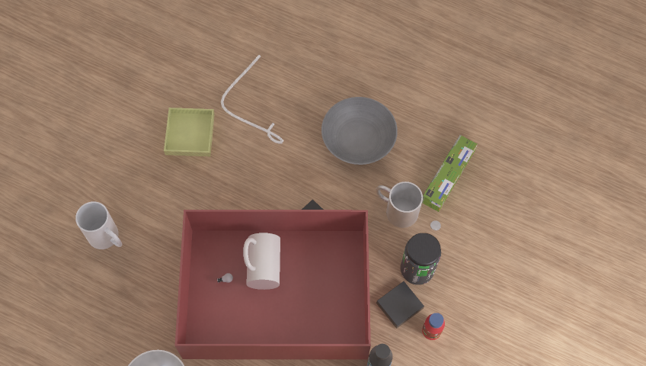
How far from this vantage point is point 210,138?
2155mm

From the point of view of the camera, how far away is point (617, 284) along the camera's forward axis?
2040 millimetres

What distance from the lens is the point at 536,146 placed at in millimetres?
2177

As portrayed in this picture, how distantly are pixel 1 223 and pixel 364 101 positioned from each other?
2.919ft

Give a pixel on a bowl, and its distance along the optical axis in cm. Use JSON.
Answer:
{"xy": [359, 130], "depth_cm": 218.7}

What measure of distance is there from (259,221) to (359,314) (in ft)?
0.99

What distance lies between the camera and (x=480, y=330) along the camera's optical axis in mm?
1995

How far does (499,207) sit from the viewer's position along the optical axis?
211.4 cm

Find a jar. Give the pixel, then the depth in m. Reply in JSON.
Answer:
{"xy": [420, 258], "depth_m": 1.914}

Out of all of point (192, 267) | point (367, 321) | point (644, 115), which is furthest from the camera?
point (644, 115)

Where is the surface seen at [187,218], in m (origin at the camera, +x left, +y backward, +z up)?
(0.298, -1.994, -0.078)

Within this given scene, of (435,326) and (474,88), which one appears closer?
(435,326)

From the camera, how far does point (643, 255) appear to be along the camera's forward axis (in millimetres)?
2068

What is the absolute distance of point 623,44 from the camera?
7.532ft

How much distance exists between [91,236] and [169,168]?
26.3cm

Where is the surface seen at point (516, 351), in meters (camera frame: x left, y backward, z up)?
(-0.421, -1.976, -0.367)

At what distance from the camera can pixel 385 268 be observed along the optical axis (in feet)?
6.73

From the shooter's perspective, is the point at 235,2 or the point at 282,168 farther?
the point at 235,2

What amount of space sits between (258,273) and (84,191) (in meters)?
0.48
